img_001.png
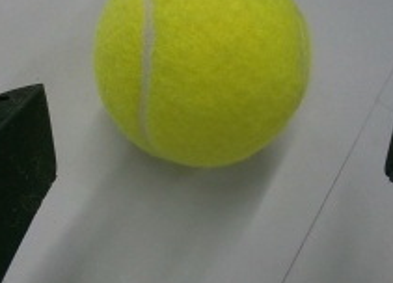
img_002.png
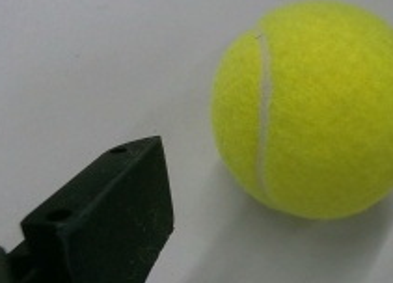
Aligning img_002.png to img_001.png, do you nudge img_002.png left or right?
Left.
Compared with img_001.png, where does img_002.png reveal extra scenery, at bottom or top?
Top.
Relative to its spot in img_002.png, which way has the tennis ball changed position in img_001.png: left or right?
Left.
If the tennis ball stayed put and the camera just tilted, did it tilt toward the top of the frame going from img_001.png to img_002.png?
Yes.
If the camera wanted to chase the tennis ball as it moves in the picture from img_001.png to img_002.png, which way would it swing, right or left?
Right.
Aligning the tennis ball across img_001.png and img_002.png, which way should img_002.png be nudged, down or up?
Up.
